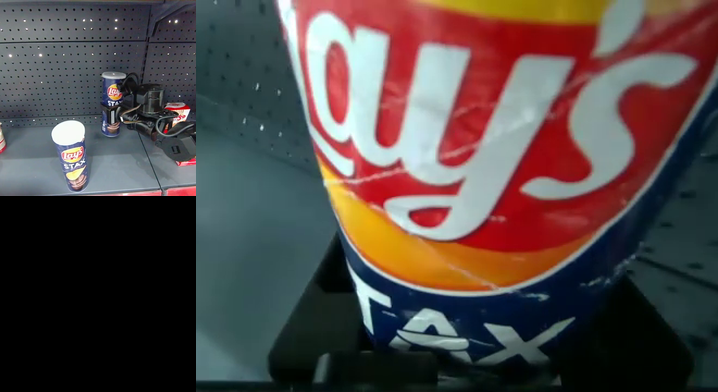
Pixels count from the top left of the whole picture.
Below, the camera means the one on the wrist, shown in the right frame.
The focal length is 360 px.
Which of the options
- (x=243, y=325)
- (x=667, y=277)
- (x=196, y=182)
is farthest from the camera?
(x=196, y=182)

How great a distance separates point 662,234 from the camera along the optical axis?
0.552 ft

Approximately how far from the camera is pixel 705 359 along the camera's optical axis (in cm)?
21.4

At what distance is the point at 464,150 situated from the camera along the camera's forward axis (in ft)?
0.139

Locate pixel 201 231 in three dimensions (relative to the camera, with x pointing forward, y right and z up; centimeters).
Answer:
(32.6, -24.3, -3.4)

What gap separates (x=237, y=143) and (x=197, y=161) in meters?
0.049

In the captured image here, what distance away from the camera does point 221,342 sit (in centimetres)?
25.4

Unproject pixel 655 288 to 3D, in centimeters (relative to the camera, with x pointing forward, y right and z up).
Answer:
(19.3, 10.2, -4.8)

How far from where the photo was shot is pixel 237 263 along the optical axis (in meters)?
0.300

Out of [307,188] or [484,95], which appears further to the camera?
[307,188]

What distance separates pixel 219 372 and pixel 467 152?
0.948 feet

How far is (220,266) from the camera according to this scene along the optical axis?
299mm

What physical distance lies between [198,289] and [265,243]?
0.202ft

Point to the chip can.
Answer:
(511, 185)

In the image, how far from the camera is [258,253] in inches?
12.02

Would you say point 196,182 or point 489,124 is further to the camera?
point 196,182

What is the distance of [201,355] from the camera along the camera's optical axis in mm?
249

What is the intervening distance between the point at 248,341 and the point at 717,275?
0.955 feet
